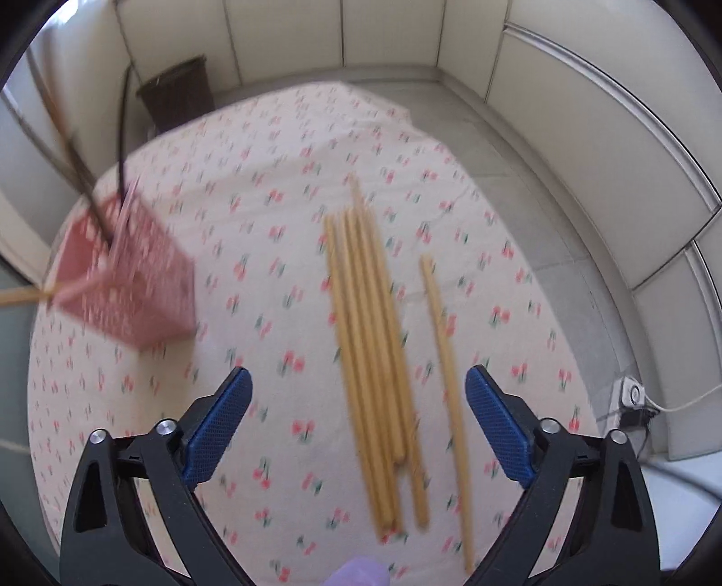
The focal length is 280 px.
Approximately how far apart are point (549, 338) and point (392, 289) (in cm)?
13.1

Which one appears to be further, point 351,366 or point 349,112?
point 349,112

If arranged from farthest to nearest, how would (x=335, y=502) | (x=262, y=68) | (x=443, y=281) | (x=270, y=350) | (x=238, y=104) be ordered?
(x=262, y=68) > (x=238, y=104) > (x=443, y=281) > (x=270, y=350) > (x=335, y=502)

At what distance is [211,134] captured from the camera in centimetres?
29.7

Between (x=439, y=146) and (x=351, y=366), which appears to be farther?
(x=439, y=146)

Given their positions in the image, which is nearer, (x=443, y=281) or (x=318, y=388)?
(x=318, y=388)

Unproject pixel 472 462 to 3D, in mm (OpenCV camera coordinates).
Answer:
(71, 107, 144)

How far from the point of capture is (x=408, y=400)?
16.1 centimetres

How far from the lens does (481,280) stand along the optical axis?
0.661 feet

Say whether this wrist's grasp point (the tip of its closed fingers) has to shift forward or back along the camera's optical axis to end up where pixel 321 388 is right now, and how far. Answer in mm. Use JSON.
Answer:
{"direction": "forward", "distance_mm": 37}

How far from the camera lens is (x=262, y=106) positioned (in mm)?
325

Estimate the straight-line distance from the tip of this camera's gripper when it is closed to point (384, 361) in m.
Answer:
0.044

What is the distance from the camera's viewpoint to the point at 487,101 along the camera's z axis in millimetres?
694

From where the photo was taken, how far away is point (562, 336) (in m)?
0.178

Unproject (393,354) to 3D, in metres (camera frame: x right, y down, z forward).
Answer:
(0.020, 0.038, 0.174)

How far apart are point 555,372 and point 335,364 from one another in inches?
6.42

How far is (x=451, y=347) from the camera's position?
17.9cm

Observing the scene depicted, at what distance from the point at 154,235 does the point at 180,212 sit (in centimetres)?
11.1

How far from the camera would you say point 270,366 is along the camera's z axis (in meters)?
0.174

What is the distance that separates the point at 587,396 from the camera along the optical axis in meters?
0.155

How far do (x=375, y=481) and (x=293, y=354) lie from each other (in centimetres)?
9.8

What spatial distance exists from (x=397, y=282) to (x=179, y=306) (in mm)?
160

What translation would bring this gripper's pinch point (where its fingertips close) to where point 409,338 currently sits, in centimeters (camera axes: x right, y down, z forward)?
(3.2, -0.5, 5.2)

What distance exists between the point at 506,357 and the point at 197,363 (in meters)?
0.221

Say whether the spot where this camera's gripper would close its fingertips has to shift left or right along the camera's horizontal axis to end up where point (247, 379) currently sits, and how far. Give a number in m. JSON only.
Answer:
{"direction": "left", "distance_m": 0.046}

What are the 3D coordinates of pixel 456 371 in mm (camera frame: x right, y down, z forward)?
(63, 51, 171)

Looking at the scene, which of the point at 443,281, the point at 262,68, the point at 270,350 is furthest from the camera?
the point at 262,68
